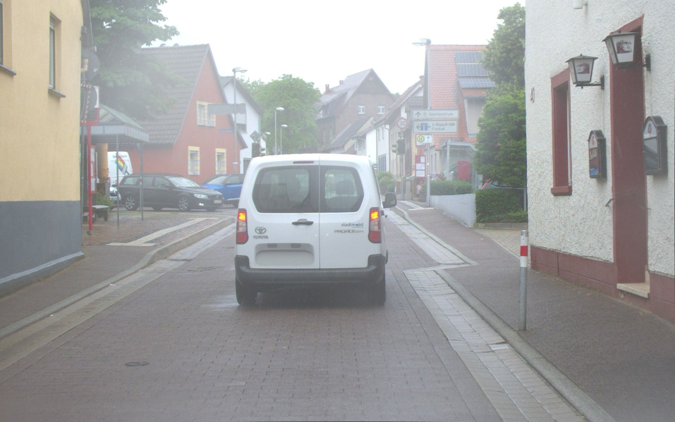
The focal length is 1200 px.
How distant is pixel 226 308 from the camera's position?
555 inches

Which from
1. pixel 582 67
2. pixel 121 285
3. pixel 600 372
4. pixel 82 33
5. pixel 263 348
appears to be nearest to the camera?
pixel 600 372

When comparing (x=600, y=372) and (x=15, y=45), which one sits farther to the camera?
(x=15, y=45)

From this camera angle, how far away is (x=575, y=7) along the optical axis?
609 inches

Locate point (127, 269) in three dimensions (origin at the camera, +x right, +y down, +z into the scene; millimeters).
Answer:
(-3307, 1001, 19199)

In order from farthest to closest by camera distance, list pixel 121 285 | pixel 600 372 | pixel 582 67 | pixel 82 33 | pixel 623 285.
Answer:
1. pixel 82 33
2. pixel 121 285
3. pixel 582 67
4. pixel 623 285
5. pixel 600 372

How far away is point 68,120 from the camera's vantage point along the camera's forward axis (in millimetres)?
18977

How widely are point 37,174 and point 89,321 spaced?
13.0 ft

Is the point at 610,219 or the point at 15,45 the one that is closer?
the point at 610,219

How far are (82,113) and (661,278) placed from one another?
38.2 ft

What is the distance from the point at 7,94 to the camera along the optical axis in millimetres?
14715

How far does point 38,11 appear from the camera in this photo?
1649cm

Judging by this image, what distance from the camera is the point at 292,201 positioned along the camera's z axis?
44.6ft

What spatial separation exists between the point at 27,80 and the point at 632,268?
26.6ft

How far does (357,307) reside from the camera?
1396 centimetres

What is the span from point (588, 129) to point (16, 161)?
718 cm

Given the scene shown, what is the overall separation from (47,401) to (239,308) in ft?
16.5

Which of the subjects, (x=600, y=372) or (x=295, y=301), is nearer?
(x=600, y=372)

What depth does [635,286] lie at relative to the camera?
1290cm

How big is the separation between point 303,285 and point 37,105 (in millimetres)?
5296

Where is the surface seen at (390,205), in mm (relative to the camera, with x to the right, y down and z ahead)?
(637, -10, 13948)

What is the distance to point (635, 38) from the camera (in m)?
12.6

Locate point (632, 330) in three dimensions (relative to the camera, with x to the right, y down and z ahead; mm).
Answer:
(2699, 1118, 10928)
